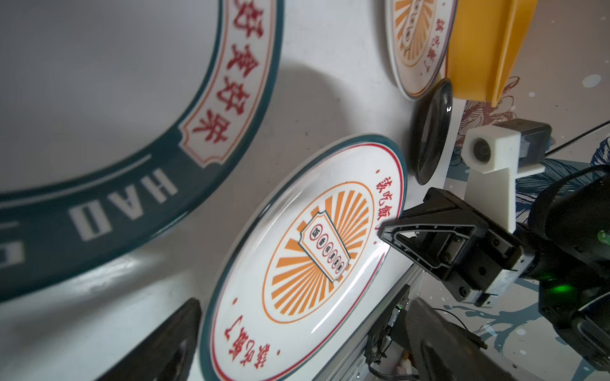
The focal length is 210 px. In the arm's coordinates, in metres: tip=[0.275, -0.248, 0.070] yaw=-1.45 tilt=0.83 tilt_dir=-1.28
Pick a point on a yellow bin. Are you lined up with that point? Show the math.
Yellow bin: pixel (492, 23)
Going straight down, the gripper lands at: (258, 274)
Gap right in the image ≈ 0.344 m
Gap up in the image ≈ 0.171 m
Image right, in the arm's axes = (cos(yaw), sin(yaw)) = (cos(-1.45), sin(-1.45)) = (0.121, -0.993)
Image up, in the arm's axes = (-sin(yaw), cos(yaw)) = (0.993, 0.121)
Move = gap right × image right + gap up × image up = 0.344 × (0.121, -0.993) + 0.171 × (0.993, 0.121) = (0.211, -0.321) m
Goal = tip + move = (0.275, -0.248) + (0.211, -0.321) = (0.486, -0.569) m
Distance to move = √(0.211² + (-0.321)²) = 0.384 m
Lined up (within 0.02 m)? 0.384 ≥ 0.02, so no
